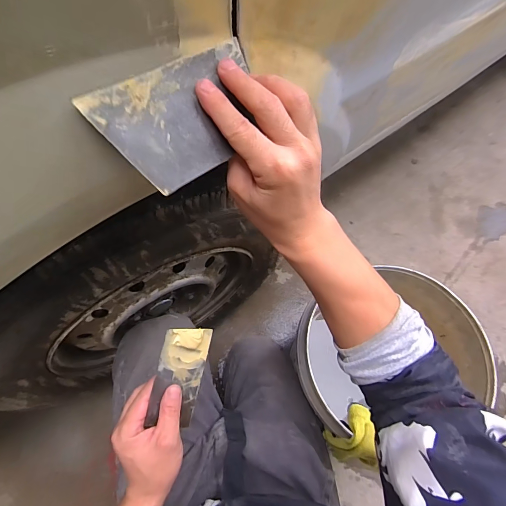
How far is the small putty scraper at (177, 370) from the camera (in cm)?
38.9
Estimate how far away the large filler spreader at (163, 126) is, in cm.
23.1
